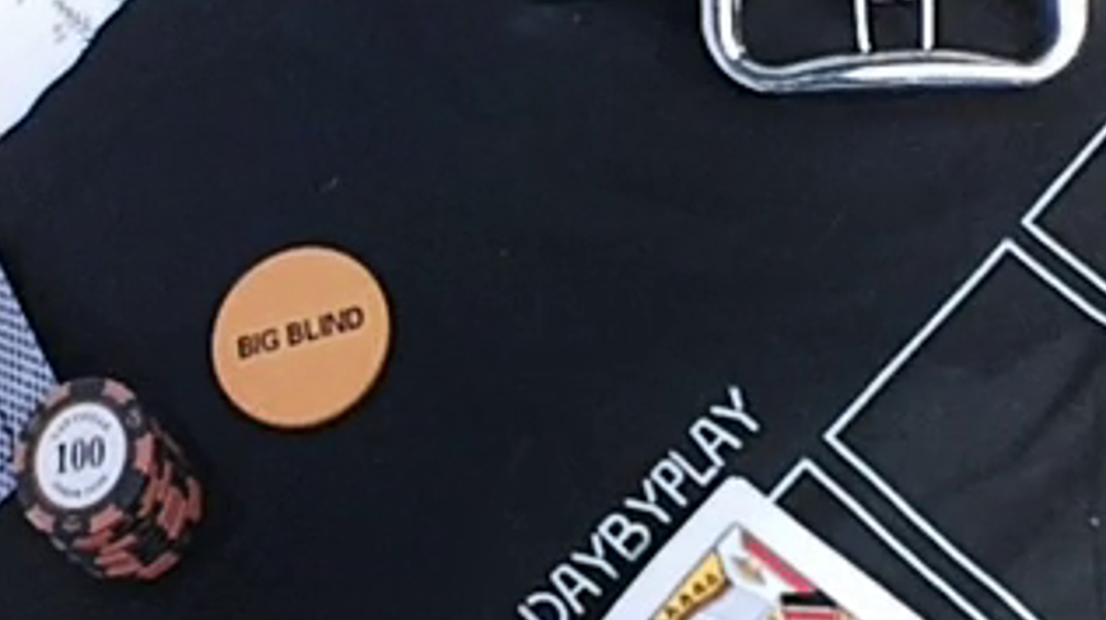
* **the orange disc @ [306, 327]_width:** 48 mm
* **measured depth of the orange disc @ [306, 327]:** 299 mm
